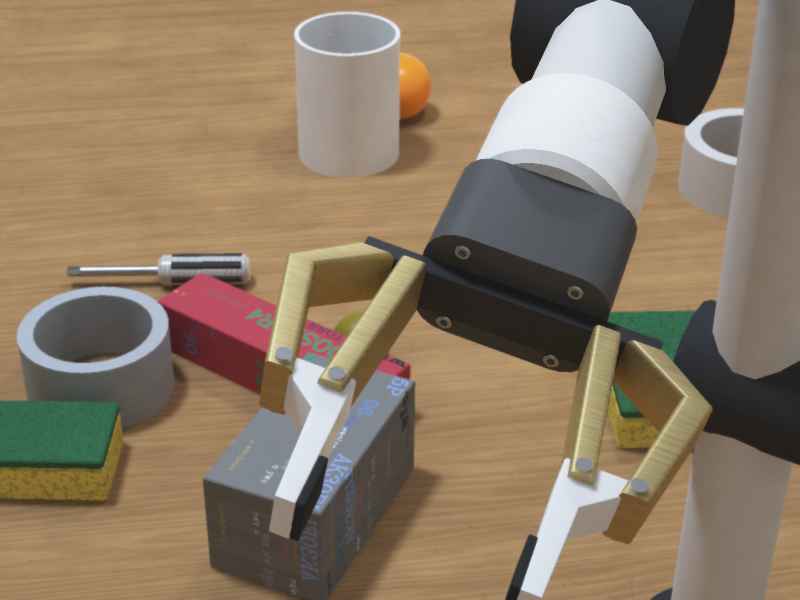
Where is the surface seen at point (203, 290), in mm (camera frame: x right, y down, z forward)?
(-133, -6, 1005)

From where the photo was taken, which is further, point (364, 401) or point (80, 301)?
point (80, 301)

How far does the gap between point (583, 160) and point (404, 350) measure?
581 millimetres

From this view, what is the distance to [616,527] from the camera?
38.9cm

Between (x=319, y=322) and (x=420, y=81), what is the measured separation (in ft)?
1.034

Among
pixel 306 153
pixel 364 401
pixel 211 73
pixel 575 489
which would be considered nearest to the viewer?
pixel 575 489

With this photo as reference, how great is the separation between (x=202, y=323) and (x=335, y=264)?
56.4 cm

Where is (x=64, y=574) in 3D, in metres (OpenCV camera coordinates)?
(-0.189, 0.155, 0.835)

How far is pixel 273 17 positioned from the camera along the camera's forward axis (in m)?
1.483

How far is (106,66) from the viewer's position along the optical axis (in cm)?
138.6

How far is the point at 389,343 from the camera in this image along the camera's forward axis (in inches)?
16.59

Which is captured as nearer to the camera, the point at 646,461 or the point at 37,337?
the point at 646,461

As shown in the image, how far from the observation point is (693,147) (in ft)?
3.809

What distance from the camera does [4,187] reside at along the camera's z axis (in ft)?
3.927

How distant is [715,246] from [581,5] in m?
0.641

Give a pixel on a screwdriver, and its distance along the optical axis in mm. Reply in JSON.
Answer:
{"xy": [179, 269], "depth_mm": 1065}

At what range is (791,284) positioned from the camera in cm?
60.8

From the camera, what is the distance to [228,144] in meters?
1.260

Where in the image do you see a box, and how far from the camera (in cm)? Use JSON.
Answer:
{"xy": [341, 506], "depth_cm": 80.7}
